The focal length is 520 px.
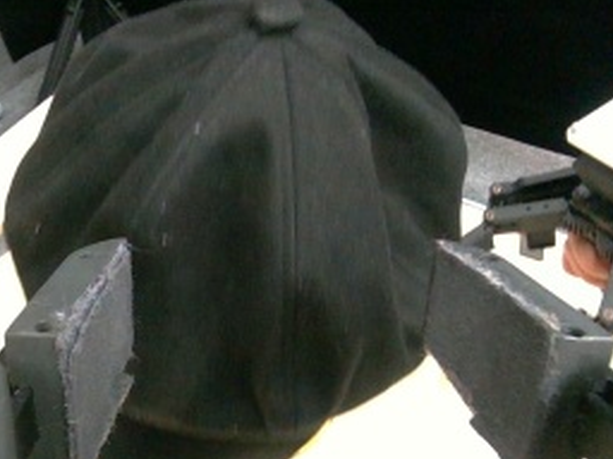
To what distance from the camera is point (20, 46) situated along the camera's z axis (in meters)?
1.451

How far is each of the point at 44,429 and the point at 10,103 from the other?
1.810 m

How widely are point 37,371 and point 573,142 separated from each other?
325 mm

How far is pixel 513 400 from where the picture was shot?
8.2 centimetres

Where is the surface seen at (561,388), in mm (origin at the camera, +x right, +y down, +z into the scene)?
(34, 22, 75)

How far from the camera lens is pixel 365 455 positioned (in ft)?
1.167

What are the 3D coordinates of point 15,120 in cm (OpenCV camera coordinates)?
(-90.6, -34.2, 152.1)

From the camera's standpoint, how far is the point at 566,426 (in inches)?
3.03

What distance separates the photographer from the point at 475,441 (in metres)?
0.376

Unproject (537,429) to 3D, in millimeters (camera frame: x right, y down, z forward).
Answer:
(32, 28, 77)

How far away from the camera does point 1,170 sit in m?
0.474

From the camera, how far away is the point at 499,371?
86 millimetres

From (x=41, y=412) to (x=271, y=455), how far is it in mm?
307

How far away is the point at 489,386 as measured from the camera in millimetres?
88

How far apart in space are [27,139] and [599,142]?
0.489 meters

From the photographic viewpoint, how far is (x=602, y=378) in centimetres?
7.5
